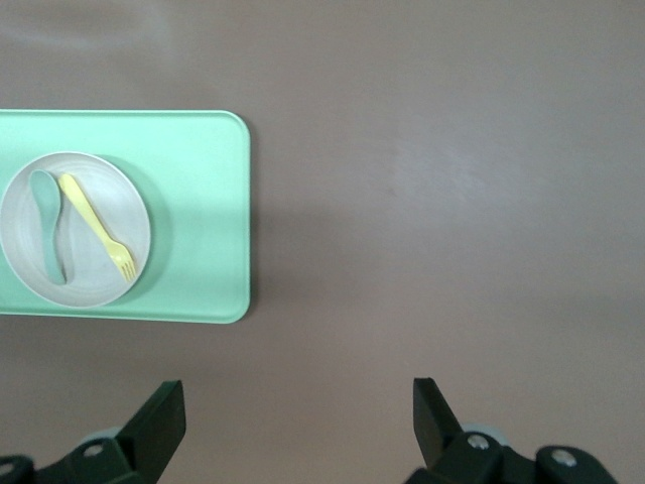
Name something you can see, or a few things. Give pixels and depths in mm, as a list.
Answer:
- tray [203,202]: 490 mm

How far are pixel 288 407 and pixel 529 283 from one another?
0.35 metres

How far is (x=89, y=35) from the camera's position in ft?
1.57

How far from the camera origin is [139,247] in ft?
1.65

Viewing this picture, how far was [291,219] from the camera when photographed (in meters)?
0.49

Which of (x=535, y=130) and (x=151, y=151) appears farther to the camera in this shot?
(x=151, y=151)

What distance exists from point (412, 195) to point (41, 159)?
1.498 feet

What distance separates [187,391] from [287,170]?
32.5 cm

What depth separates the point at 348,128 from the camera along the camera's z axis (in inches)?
18.54

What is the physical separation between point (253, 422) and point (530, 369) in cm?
36.8

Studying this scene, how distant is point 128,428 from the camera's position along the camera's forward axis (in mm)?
115

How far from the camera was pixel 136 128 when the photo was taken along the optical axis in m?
0.48

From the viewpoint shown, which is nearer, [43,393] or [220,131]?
[220,131]

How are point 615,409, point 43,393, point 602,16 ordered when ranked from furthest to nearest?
point 43,393 → point 615,409 → point 602,16

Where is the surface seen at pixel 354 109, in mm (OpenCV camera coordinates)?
(35, -161, 468)

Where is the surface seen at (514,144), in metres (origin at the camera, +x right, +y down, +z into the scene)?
(0.225, -0.117, 0.460)

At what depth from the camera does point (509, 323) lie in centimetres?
48.5

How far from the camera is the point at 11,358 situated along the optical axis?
538 mm
